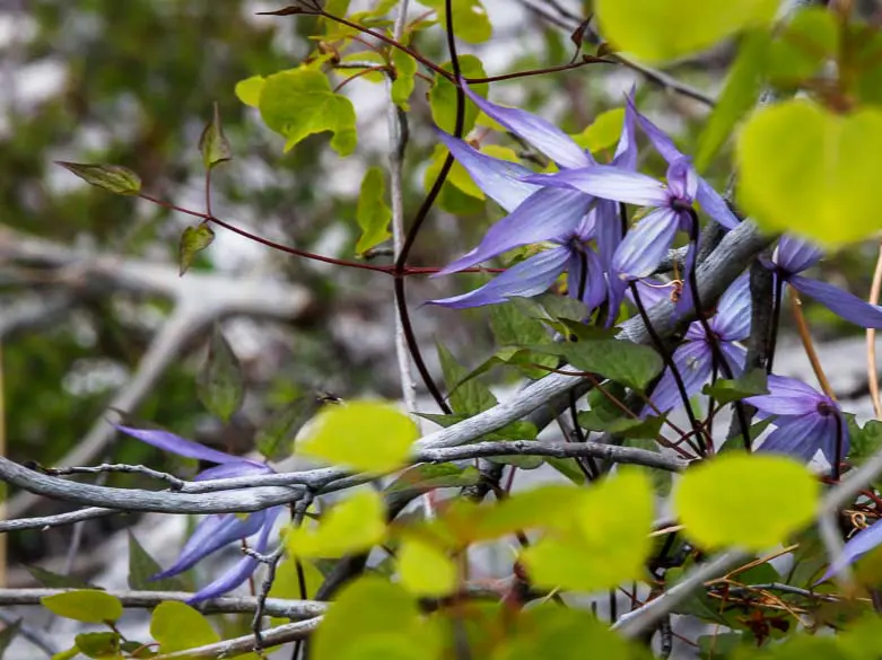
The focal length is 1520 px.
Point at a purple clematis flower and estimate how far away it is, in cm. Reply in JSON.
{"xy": [540, 213], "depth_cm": 40.3}
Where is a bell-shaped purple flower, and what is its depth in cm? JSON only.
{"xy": [835, 297], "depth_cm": 40.8}
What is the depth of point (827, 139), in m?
0.28
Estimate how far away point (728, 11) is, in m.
0.28
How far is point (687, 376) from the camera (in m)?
0.44
